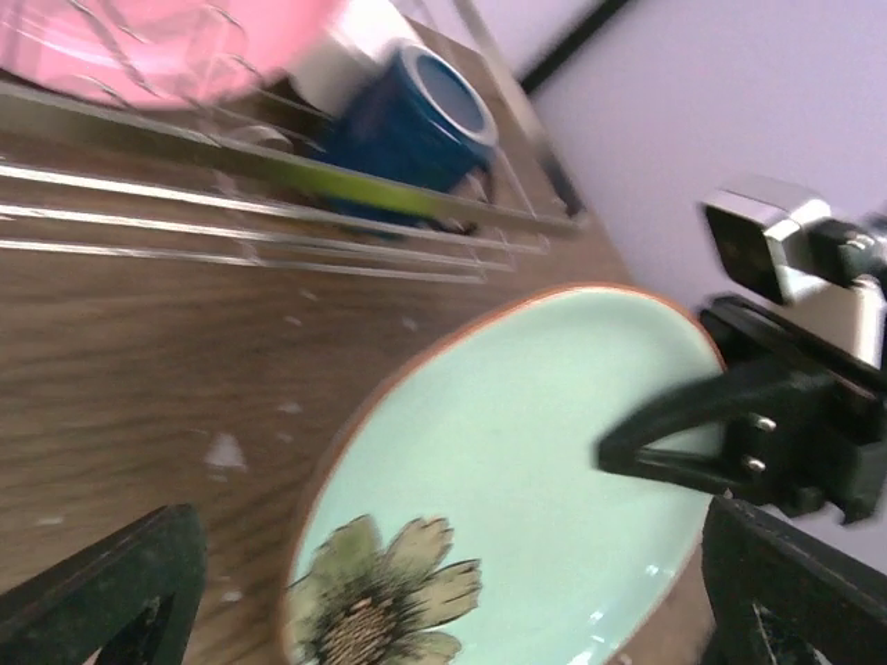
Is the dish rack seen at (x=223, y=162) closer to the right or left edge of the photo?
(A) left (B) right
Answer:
(A) left
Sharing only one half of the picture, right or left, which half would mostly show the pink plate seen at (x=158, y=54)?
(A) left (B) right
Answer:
(A) left
